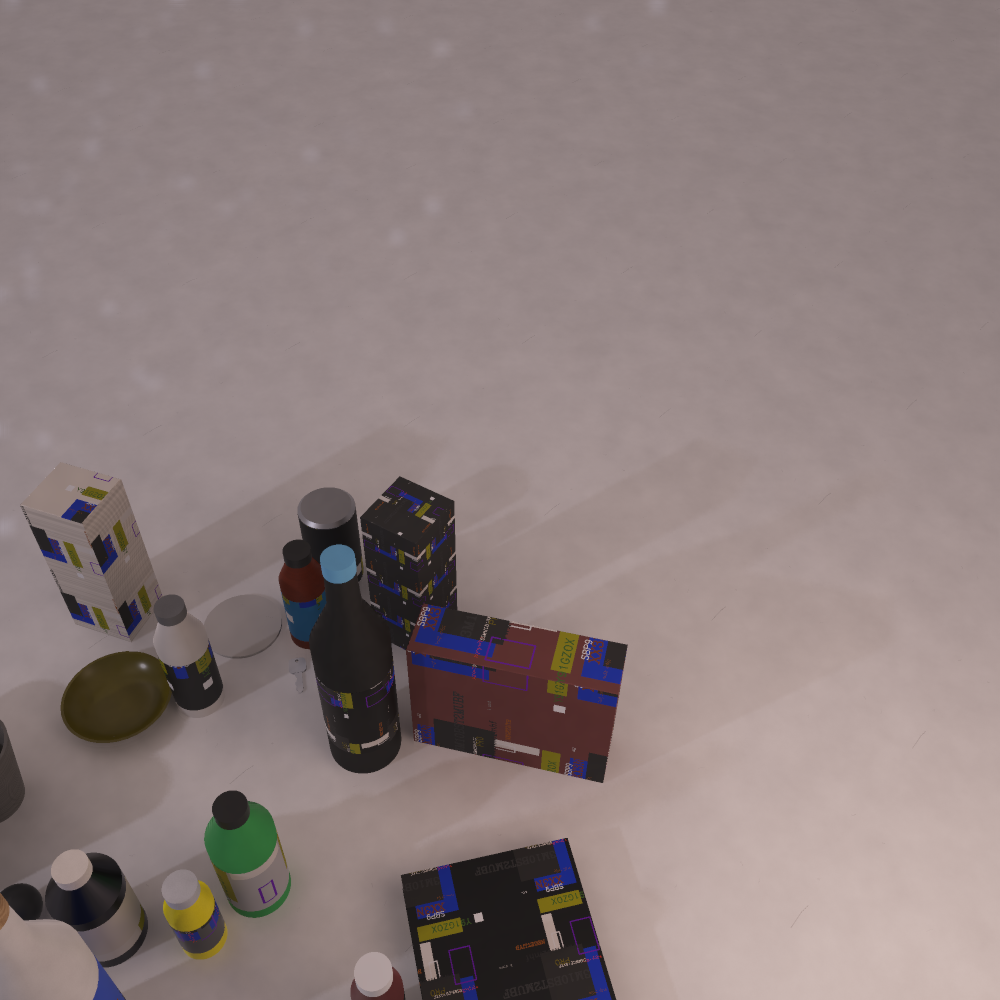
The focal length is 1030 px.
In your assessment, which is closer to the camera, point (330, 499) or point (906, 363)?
point (330, 499)

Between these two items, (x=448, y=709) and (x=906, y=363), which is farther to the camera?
(x=906, y=363)

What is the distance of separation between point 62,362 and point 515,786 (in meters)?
0.96

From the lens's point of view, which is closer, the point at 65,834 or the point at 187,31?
the point at 65,834

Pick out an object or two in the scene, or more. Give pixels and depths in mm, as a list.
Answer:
- bottle (187, 658): 1047 mm
- bowl (115, 697): 1134 mm

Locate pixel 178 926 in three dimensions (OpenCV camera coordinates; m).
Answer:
(-0.277, 0.368, 0.891)

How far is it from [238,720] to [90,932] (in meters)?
0.28

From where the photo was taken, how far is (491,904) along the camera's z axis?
953mm

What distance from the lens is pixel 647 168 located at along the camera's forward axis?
1970 millimetres

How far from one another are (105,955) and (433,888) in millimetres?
296

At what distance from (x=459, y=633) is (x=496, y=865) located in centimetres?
22.1

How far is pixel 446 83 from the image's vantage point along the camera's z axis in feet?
7.26

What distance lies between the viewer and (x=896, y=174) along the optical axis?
196.6 cm

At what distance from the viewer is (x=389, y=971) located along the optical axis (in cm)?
81.2

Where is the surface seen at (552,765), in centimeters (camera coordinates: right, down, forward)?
(5.4, 27.6, 107.2)

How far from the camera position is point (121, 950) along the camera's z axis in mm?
929

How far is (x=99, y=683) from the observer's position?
1144 millimetres

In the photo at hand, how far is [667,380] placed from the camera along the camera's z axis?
5.024 ft
